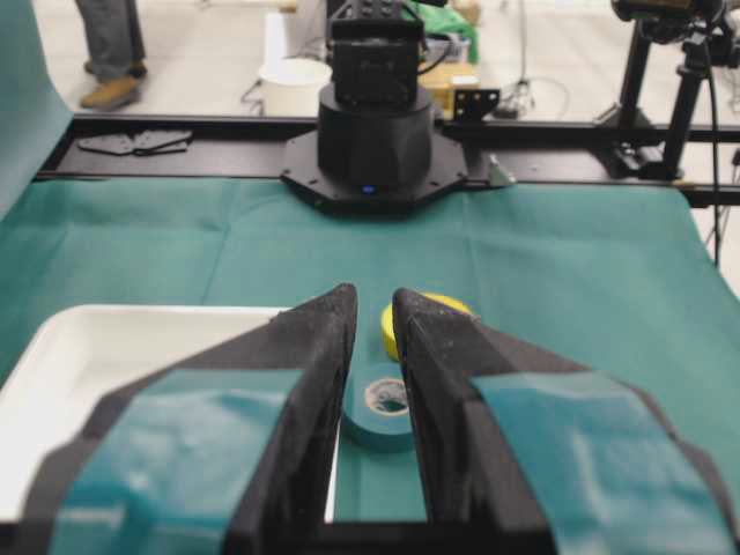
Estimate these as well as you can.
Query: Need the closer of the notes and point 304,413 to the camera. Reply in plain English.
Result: I can't tell, because I don't see any notes.
